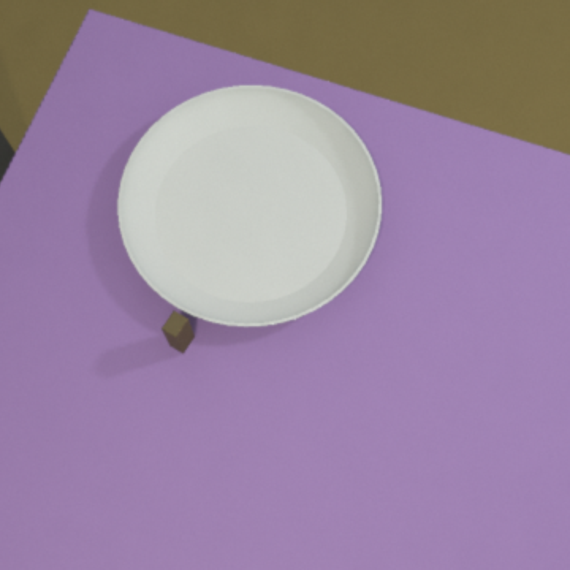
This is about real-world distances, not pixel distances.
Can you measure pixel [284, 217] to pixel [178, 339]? 16.9 cm
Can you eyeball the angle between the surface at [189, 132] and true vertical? 58 degrees
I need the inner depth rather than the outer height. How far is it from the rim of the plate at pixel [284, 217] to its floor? 2.6 cm
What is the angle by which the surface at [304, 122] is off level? 35 degrees
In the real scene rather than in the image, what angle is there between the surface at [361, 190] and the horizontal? 37 degrees
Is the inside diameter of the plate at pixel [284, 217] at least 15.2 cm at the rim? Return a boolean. True
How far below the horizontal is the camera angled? 71 degrees
